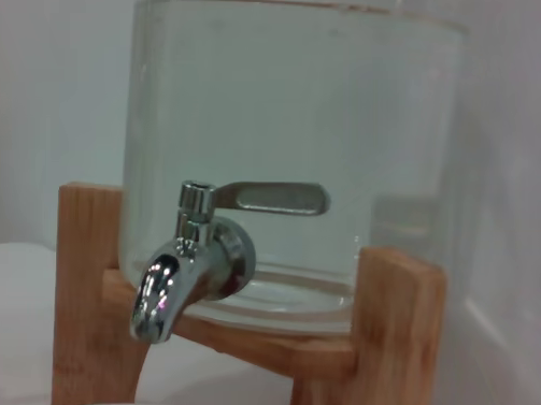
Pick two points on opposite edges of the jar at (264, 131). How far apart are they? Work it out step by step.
Real span: about 13.8 cm
Edges: (128, 123), (446, 142)
Span in pixels = sqrt((446 - 128)^2 + (142 - 123)^2) = 319 px
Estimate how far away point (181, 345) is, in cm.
50.9
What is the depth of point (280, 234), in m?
0.262
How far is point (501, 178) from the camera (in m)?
0.370
